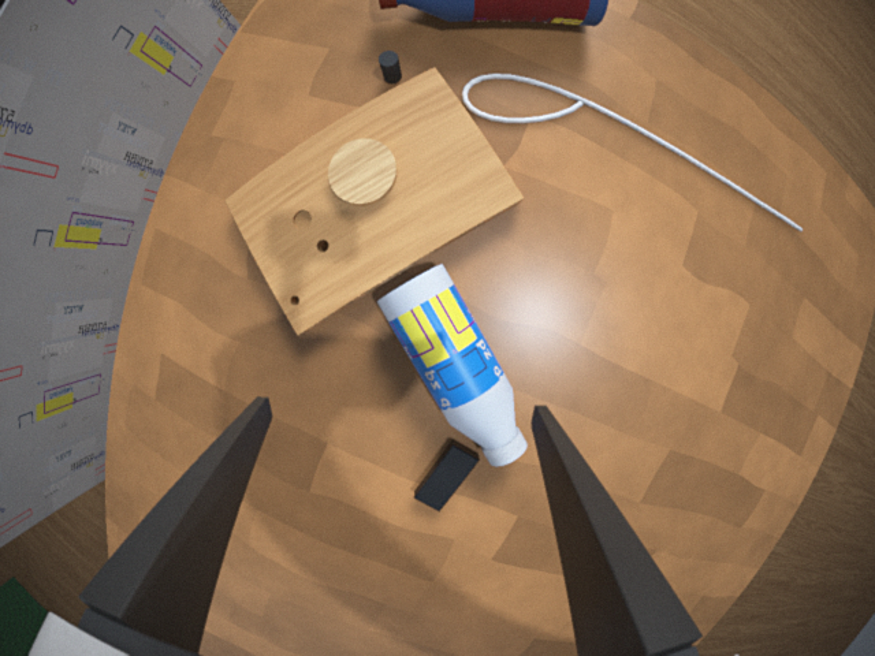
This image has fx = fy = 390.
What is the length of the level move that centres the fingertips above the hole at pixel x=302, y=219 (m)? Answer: 0.121 m
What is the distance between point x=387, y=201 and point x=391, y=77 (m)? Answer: 0.101 m
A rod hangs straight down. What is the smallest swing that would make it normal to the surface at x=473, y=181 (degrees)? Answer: 0 deg
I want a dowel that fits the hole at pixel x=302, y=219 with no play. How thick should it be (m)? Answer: 0.014 m
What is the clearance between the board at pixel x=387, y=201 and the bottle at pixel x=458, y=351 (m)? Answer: 0.010 m
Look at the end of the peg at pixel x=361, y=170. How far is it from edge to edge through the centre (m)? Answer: 0.047 m
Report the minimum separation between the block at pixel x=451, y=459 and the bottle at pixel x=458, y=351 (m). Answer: 0.009 m
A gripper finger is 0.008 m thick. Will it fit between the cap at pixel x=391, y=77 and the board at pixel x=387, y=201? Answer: yes
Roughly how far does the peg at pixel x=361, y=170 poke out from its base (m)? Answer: 0.007 m
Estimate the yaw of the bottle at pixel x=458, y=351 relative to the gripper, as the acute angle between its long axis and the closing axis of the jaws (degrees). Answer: 59 deg
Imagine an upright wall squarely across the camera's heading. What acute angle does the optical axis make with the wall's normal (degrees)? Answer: 83 deg
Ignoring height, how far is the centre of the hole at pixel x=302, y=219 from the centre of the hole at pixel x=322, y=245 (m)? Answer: 0.025 m
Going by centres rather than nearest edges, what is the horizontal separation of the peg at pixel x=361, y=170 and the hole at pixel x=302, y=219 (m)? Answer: 0.053 m
